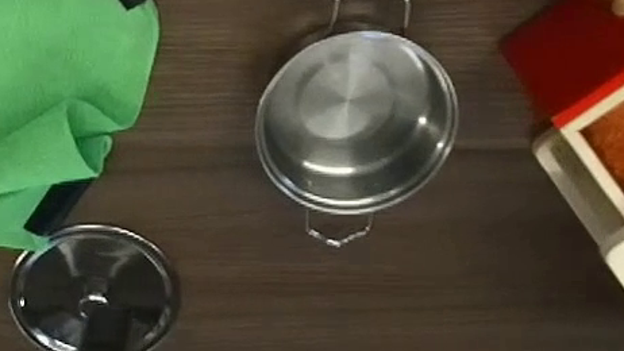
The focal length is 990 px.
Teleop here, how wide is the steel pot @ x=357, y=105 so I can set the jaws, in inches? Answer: 3.8 in
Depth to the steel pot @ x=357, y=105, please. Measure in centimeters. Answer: 49.1 cm
